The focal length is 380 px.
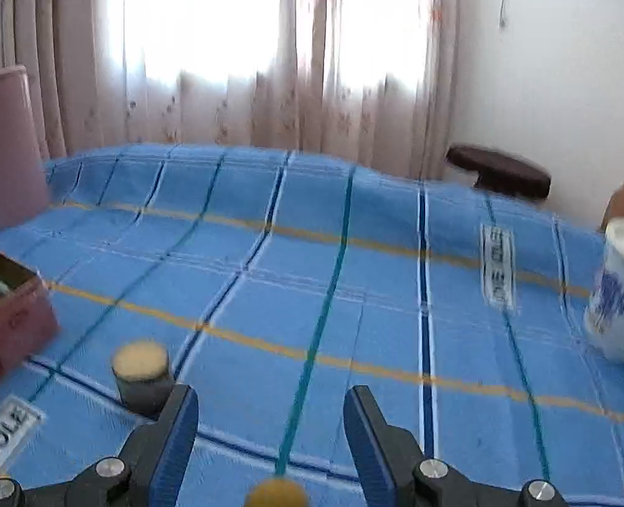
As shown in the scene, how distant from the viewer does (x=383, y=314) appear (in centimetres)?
28.3

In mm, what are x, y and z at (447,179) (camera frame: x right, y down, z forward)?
(899, -499, 2375)

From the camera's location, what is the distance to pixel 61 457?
0.476 feet

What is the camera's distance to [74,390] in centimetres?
18.7

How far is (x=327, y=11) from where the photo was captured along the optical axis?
1.354 metres

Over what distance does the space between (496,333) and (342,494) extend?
18.6 centimetres

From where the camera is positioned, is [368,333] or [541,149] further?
[541,149]

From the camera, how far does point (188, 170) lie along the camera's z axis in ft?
1.423

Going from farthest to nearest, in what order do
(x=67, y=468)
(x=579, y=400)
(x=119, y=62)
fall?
(x=119, y=62), (x=579, y=400), (x=67, y=468)

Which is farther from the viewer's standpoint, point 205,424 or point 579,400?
point 579,400

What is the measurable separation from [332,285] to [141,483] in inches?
10.10

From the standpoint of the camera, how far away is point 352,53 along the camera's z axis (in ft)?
5.184

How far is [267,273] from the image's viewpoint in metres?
0.322

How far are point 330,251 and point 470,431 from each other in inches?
8.36

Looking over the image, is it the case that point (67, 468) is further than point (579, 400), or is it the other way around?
point (579, 400)

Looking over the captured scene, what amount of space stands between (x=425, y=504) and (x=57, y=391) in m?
0.218

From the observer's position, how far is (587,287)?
31.9 cm

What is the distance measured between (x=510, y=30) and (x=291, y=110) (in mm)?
1674

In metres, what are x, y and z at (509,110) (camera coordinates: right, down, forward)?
(1.265, -0.930, 2.062)

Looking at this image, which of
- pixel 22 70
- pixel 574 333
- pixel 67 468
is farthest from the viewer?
pixel 22 70

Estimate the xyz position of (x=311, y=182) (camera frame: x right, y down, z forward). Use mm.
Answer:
(0, -75, 400)

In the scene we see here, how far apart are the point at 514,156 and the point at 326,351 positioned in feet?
7.463

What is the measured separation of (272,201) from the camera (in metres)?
0.399
